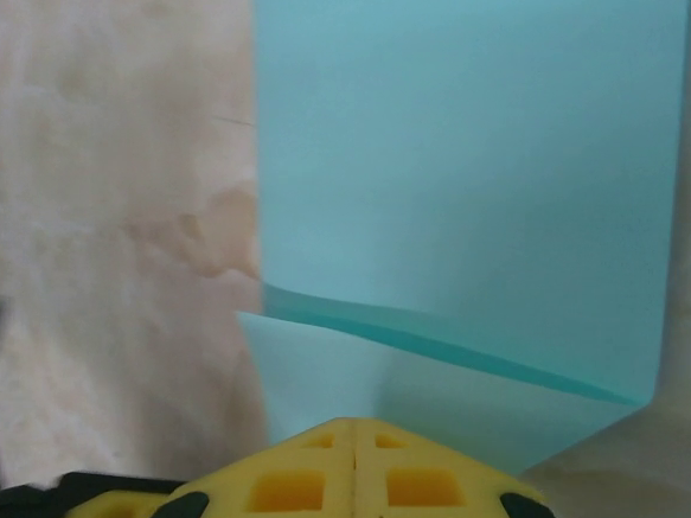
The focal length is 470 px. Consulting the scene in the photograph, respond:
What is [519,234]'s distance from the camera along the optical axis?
8.5cm

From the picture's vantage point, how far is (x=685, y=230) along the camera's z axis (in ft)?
0.226

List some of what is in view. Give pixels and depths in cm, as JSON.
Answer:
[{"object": "sheet", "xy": [473, 154], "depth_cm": 8.9}]

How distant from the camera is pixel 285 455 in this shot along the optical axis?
7.4 cm

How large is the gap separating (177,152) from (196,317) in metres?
0.053

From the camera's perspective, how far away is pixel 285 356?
0.414ft

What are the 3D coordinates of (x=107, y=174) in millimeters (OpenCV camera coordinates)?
(-91, -32, 180)

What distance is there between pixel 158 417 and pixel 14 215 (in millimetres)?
152

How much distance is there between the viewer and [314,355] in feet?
0.392

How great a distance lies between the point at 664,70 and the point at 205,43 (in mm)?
115

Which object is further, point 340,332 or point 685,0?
point 340,332

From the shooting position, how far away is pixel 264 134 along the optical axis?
0.405 feet

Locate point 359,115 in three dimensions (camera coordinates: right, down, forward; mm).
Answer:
(3, -32, 104)

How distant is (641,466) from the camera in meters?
0.075

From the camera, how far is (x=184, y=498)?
0.063 meters

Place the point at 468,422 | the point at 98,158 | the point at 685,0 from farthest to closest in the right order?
the point at 98,158, the point at 468,422, the point at 685,0

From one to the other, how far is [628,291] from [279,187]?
0.083m

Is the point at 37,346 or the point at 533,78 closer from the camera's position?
the point at 533,78
